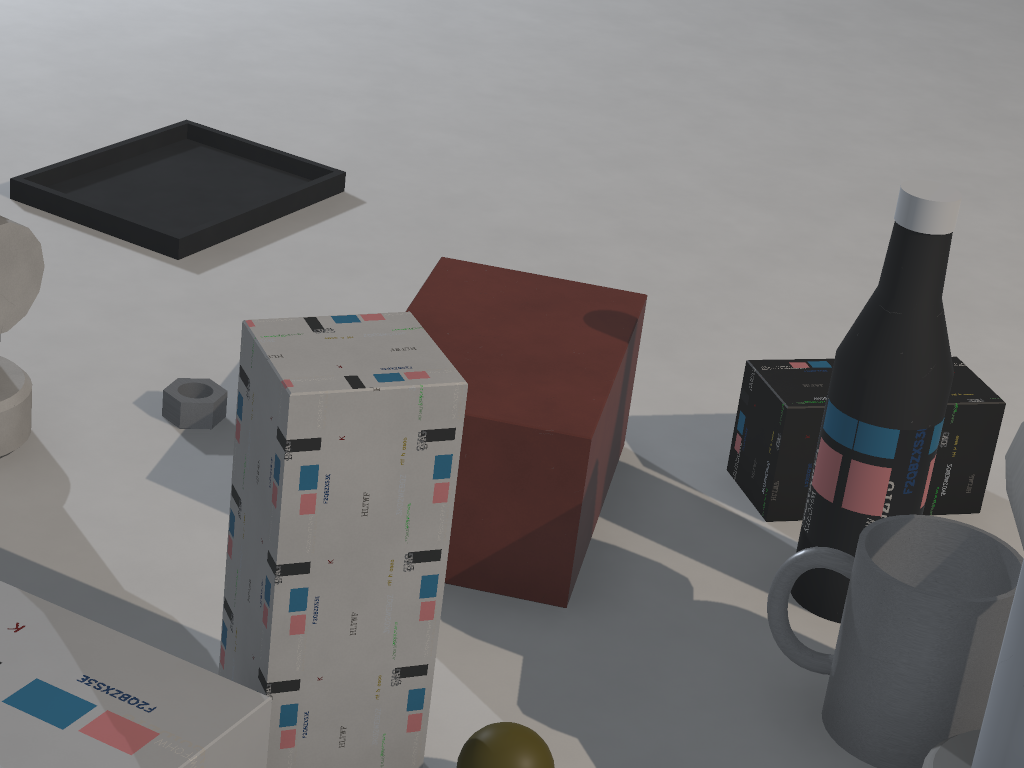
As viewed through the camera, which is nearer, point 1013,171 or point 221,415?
point 221,415

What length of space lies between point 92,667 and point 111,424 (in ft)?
1.185

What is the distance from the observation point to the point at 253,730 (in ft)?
2.826

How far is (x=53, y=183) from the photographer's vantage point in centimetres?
153.3

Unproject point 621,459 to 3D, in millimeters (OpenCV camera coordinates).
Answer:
(64, 44, 1250)

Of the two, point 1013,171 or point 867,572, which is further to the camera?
point 1013,171

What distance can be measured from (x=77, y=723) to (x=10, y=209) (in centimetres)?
72.6

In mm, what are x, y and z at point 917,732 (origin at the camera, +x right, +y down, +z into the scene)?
(187, 161, 980)

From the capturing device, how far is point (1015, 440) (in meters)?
0.904

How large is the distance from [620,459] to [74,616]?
1.412 feet

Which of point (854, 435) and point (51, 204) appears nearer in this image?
point (854, 435)

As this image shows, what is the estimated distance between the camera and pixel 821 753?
999mm

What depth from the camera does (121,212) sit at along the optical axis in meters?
1.500

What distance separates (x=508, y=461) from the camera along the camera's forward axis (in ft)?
3.484

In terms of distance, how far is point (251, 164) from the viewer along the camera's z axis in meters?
1.619

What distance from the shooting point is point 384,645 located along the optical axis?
2.925ft

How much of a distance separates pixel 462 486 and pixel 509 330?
0.117 meters
